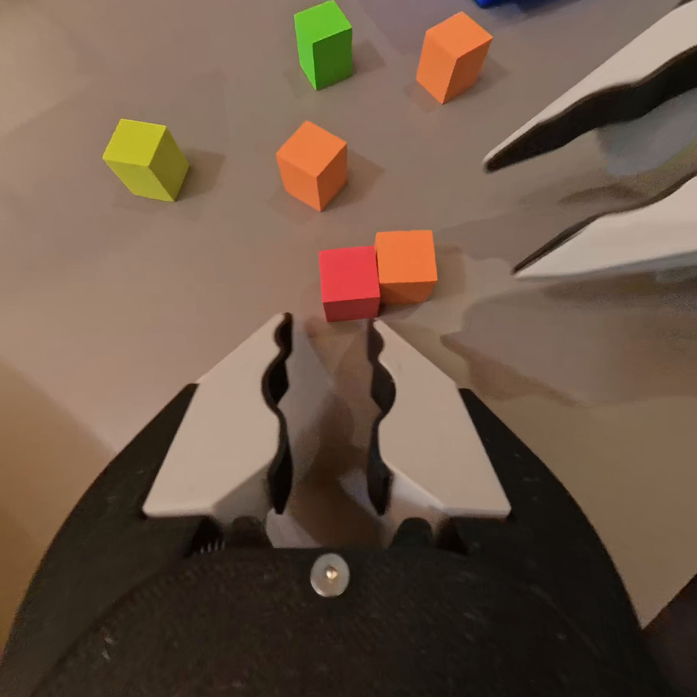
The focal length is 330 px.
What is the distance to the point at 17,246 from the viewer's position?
0.568 ft

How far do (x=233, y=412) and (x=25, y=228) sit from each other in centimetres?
19.6

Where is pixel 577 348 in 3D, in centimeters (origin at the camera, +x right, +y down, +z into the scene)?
(10.8, 0.0, 16.0)

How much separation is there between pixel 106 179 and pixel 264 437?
0.661 ft

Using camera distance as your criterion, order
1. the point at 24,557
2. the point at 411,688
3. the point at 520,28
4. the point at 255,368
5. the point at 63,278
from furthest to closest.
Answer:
the point at 520,28
the point at 63,278
the point at 24,557
the point at 255,368
the point at 411,688

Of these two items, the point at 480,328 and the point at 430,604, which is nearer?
the point at 430,604

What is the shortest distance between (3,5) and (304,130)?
0.875 feet

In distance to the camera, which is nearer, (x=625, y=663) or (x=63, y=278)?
(x=625, y=663)

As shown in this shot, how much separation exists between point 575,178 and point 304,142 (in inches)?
5.84

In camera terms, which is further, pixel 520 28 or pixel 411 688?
pixel 520 28

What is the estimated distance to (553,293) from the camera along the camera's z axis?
167mm

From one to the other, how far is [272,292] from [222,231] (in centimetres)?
4.7

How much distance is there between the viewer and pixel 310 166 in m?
0.16

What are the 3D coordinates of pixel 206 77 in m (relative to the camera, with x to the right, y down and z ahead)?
(-0.091, -0.172, 0.206)

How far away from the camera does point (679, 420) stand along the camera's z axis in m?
0.15

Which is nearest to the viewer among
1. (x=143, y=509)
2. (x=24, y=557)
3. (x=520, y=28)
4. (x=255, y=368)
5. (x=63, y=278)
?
(x=143, y=509)

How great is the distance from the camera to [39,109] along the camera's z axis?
0.20 metres

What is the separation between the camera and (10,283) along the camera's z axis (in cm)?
16.7

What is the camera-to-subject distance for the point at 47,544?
0.440 ft

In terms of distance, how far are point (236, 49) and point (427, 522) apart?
287 millimetres

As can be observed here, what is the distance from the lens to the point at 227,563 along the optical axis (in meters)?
0.05

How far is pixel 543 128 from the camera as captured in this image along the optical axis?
0.412 feet

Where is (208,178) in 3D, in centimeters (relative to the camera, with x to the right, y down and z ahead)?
(-8.1, -9.7, 18.6)
